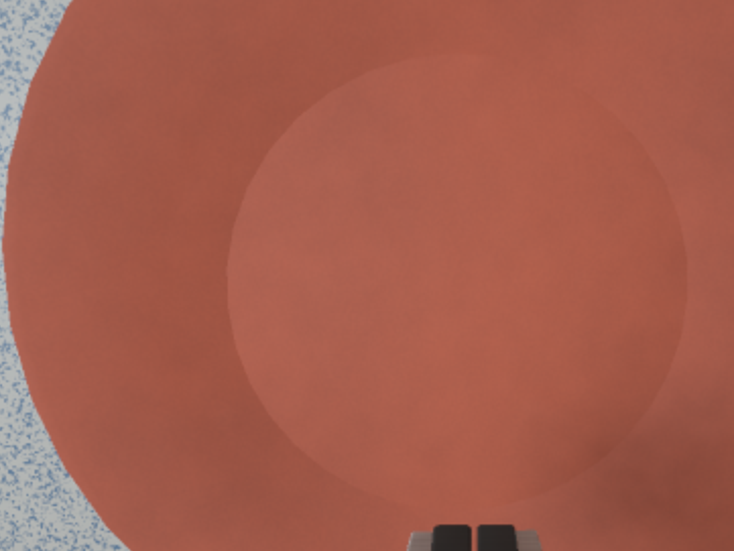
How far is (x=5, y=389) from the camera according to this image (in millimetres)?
192

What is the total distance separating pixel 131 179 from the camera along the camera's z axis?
167 mm

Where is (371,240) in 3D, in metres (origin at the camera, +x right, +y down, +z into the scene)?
(0.002, -0.008, 0.172)

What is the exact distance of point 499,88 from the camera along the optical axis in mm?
163

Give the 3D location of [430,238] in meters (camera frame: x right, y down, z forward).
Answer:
(0.016, -0.009, 0.170)

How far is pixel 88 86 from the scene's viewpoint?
159mm

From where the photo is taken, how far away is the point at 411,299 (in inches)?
6.81

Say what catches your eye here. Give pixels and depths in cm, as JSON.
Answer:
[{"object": "plate", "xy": [452, 242], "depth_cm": 17.0}]

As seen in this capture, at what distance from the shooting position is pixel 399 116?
6.56 inches

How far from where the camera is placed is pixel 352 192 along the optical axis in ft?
0.559

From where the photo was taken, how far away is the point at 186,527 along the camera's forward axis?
17.5 cm
